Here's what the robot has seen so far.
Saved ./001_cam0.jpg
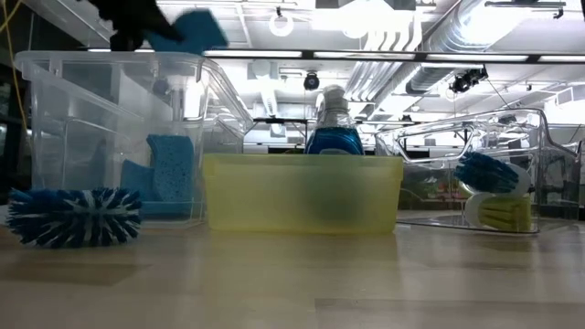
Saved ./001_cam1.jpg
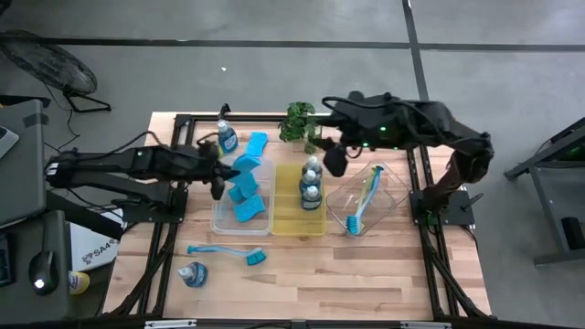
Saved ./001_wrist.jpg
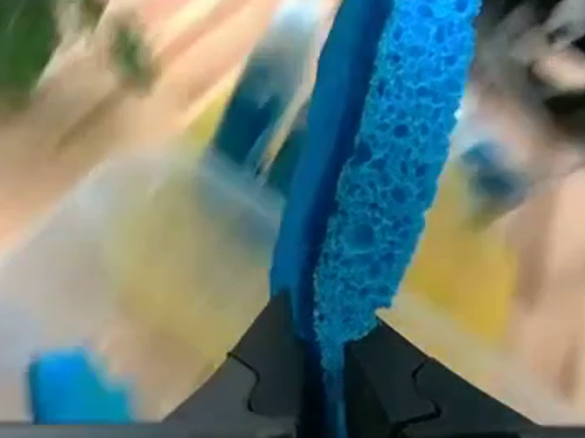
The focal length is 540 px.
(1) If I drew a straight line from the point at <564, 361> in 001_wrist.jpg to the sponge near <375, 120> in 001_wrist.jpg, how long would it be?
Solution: 46.2cm
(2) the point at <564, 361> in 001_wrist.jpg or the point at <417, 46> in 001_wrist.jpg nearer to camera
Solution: The point at <417, 46> in 001_wrist.jpg
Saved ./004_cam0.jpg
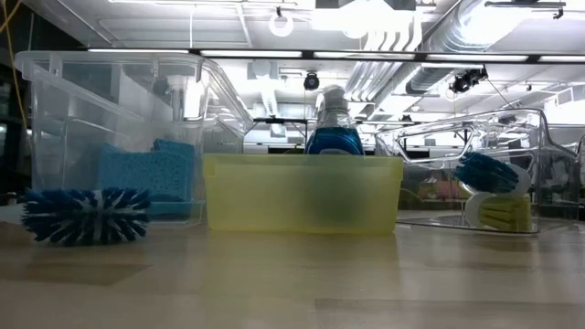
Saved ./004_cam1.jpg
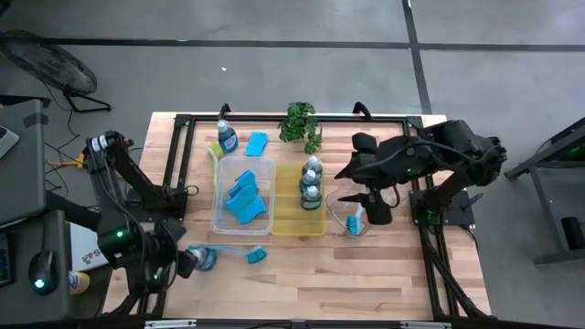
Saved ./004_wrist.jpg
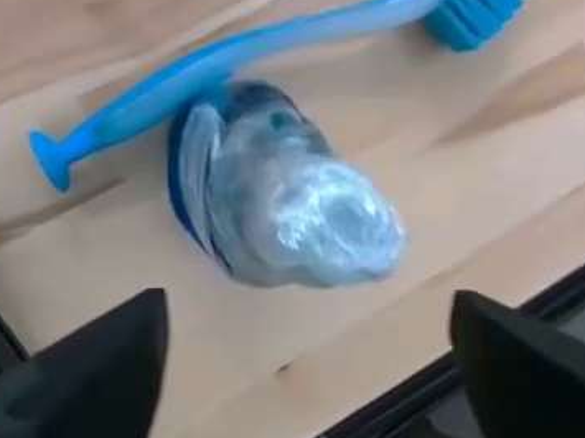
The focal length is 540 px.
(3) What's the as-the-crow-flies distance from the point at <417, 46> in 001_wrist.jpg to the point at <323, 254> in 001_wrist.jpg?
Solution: 3.3cm
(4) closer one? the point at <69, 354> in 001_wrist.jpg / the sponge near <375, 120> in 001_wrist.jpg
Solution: The sponge near <375, 120> in 001_wrist.jpg
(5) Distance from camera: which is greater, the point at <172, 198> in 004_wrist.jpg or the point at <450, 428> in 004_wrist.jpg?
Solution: The point at <450, 428> in 004_wrist.jpg
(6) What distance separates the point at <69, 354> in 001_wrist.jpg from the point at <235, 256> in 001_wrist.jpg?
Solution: 19.5cm
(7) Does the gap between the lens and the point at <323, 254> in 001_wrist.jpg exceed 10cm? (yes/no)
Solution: No
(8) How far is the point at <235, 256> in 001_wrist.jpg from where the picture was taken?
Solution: 39.6cm
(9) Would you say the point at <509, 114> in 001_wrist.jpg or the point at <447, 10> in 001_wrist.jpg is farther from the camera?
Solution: The point at <509, 114> in 001_wrist.jpg
